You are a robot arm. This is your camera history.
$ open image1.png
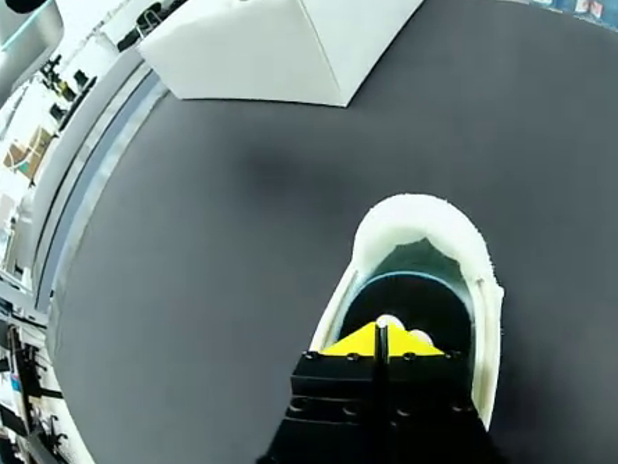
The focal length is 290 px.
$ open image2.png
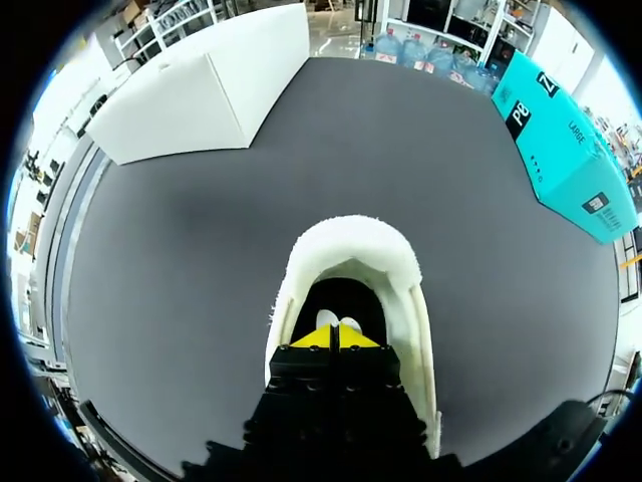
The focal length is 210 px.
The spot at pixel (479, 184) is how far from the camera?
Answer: 20.6 cm
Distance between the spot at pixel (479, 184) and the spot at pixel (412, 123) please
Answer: 11.9 cm
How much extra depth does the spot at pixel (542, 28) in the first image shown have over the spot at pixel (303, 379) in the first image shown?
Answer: 14.1 cm
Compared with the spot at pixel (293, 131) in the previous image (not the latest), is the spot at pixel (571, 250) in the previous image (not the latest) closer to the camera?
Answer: yep
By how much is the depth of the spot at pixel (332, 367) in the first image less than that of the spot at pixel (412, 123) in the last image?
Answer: 15.3 cm
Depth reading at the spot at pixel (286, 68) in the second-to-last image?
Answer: 26.1 cm
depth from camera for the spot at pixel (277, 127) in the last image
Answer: 23.2 cm
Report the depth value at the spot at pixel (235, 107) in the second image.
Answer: 16.2 cm
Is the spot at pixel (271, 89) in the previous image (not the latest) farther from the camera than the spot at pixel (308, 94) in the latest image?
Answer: yep
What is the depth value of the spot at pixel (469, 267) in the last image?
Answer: 17.5 cm
